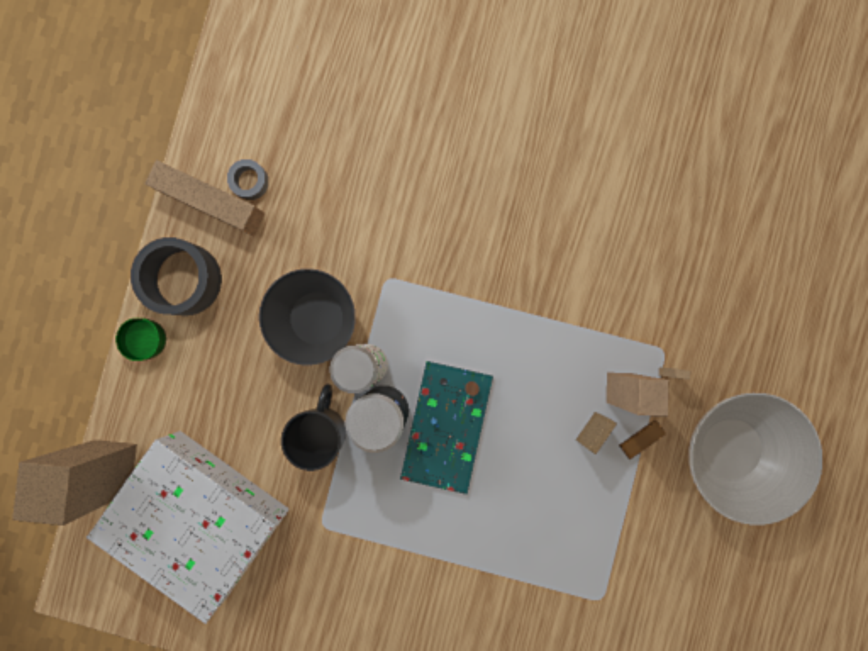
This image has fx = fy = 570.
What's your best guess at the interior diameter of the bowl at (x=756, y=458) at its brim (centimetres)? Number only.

15.5

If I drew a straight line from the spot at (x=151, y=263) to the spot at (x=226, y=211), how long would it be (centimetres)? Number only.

12.4

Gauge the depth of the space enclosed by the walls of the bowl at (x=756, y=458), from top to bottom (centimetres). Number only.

5.8

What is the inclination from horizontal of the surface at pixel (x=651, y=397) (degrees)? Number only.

0

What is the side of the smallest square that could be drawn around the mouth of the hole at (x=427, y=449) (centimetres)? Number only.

1.9

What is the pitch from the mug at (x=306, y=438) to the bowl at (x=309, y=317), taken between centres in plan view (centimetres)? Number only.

15.2

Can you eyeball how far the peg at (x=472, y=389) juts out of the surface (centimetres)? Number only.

1.5

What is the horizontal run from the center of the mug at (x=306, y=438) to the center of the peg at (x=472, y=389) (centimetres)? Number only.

20.8

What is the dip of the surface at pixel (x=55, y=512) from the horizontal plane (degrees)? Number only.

1

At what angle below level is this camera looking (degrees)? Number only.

89

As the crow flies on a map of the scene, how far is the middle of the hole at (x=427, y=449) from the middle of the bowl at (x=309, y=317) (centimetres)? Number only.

22.8

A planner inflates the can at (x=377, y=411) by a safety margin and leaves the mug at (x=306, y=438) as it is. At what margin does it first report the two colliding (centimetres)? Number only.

1.9

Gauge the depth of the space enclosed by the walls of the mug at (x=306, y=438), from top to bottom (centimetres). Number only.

6.3

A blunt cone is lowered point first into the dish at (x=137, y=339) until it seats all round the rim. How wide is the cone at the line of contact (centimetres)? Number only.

5.4

